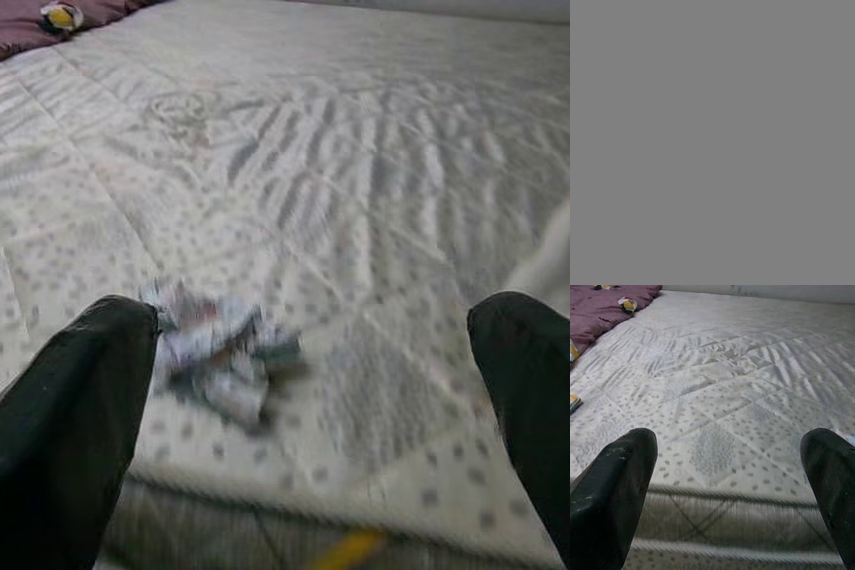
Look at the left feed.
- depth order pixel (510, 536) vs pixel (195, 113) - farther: Pixel (195, 113).
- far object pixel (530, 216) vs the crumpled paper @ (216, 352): Pixel (530, 216).
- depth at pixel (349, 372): 287 mm.
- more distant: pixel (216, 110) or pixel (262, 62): Pixel (262, 62).
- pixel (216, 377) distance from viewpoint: 251 mm.
